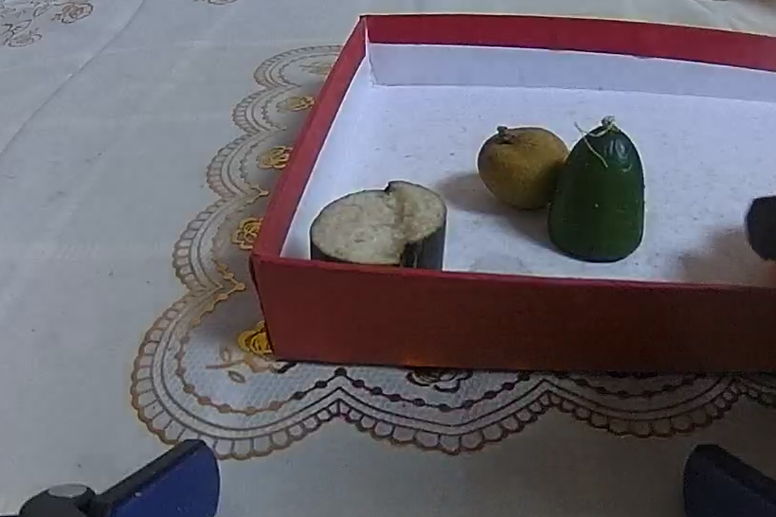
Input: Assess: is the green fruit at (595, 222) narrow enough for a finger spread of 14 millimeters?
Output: no
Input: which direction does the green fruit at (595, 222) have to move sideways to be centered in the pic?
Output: left
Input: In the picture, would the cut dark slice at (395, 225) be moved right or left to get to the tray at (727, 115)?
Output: right
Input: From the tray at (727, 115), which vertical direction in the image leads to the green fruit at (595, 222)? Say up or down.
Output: down
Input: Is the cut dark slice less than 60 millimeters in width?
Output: yes
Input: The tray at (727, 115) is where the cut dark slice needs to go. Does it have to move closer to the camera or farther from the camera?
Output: farther
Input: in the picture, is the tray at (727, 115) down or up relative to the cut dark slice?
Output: up
